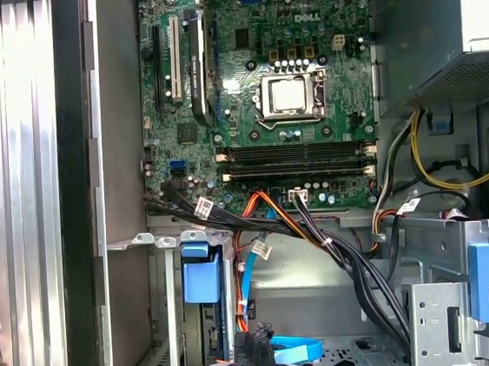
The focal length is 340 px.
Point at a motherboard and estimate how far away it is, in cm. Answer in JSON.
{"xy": [257, 86], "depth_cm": 36.3}
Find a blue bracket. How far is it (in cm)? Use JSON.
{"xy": [488, 258], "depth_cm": 19.9}
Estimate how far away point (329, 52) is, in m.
0.36
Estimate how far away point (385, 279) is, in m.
0.30
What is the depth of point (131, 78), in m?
0.35
